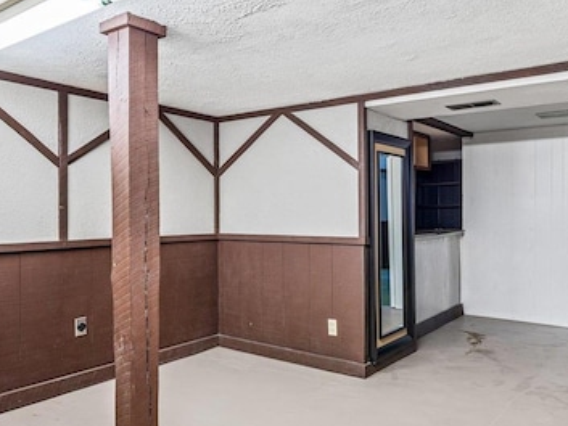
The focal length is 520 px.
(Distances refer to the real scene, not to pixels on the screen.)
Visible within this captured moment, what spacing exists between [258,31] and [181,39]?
16.9 inches

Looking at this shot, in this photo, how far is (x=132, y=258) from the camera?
2437mm

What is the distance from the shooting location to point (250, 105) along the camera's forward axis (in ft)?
14.6

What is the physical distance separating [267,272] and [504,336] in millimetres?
2443

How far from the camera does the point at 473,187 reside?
6051mm

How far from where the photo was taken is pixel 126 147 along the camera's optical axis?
243cm

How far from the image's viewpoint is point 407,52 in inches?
117

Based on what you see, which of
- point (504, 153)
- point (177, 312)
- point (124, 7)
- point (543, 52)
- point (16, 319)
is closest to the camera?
point (124, 7)

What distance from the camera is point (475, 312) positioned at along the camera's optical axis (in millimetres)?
5965

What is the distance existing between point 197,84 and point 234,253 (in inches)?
67.3

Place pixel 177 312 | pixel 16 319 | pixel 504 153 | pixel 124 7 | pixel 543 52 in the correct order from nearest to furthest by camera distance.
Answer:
pixel 124 7 → pixel 543 52 → pixel 16 319 → pixel 177 312 → pixel 504 153

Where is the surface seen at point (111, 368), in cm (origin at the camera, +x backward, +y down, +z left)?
(-400, 119, 130)

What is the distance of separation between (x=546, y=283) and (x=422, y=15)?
162 inches

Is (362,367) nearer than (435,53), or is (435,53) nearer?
(435,53)

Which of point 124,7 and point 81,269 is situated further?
point 81,269

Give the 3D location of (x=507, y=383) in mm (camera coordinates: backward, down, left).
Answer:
(-3684, 1240, -1629)

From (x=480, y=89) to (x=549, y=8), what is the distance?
3.96ft

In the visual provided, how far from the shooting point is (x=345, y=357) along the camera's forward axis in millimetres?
4088

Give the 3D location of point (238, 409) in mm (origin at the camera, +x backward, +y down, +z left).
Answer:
(-3337, 1263, 285)

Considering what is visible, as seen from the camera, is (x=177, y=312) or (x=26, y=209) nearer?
(x=26, y=209)

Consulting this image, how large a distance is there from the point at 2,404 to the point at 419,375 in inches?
113

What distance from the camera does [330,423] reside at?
121 inches

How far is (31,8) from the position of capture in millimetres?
2296
